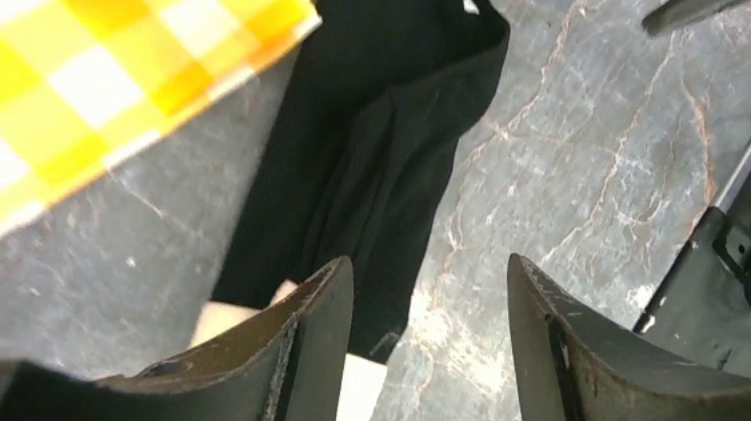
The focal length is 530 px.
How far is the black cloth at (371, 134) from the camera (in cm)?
25.0
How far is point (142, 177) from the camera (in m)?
0.219
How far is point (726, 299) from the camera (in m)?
0.336
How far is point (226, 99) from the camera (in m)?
0.236
